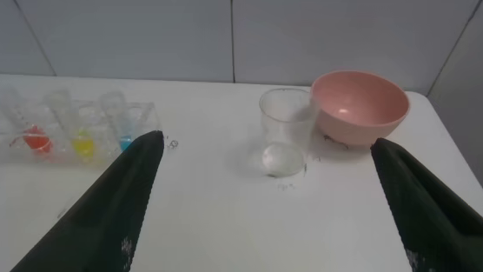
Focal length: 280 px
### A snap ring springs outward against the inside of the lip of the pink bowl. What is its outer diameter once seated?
0.14 m

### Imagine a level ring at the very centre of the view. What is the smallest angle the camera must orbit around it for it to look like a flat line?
43°

